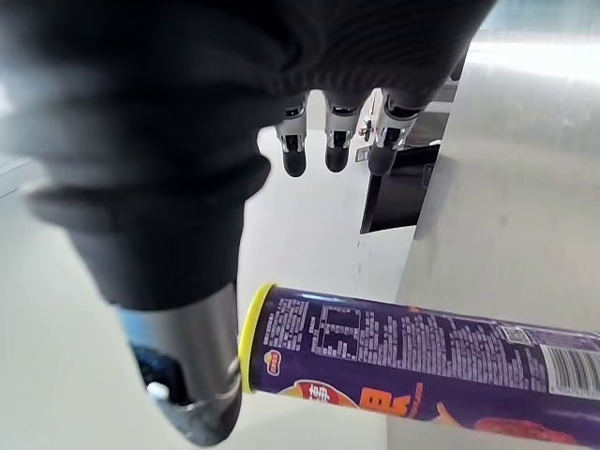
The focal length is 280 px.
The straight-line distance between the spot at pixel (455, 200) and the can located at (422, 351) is 41.2 cm.
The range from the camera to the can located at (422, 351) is 11.1 cm.
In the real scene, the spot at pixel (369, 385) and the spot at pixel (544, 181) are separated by 25.3 cm, point to point.
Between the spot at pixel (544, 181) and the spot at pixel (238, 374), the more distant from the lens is the spot at pixel (544, 181).
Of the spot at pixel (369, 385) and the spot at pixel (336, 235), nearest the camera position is the spot at pixel (369, 385).
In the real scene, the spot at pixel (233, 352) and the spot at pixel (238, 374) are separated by 0.9 cm, point to point.
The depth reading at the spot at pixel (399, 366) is 10.9 cm.
